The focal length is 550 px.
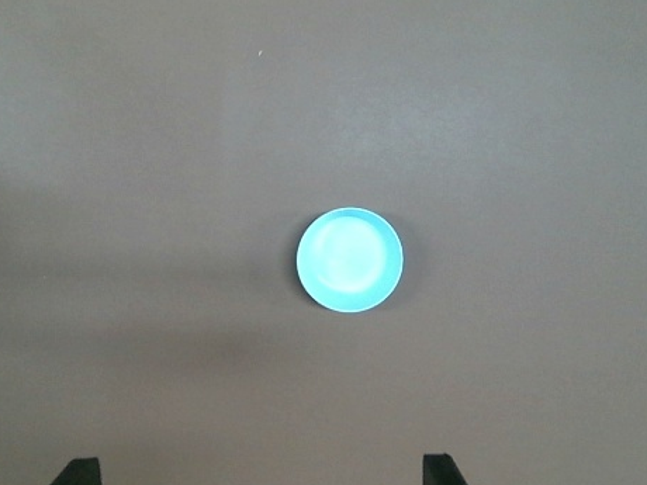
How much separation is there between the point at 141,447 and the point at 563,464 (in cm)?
54.6

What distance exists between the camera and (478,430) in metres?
0.69

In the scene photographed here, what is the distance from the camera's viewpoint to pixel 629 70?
25.44 inches

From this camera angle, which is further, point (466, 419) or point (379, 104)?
point (466, 419)

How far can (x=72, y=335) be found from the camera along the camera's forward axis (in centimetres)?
66.8

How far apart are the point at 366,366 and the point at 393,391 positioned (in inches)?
1.87

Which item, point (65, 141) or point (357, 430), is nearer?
point (65, 141)

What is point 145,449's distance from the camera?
686 mm

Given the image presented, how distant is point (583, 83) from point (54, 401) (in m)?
0.76

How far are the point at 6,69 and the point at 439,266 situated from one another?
568mm

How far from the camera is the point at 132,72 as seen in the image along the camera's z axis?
25.01 inches

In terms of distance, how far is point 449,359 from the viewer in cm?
68.0

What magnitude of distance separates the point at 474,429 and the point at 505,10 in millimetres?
505

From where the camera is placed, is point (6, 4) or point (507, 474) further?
point (507, 474)

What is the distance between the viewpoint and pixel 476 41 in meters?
0.64

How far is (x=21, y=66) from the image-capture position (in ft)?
2.07

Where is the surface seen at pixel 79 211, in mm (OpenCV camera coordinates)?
(-298, -38, 652)

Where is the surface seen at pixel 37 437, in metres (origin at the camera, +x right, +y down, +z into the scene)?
(-0.375, 0.256, 0.682)

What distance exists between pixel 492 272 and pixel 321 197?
227 mm

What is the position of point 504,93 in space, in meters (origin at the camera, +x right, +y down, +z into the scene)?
(0.209, -0.172, 0.646)

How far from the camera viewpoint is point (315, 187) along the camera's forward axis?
0.65 m
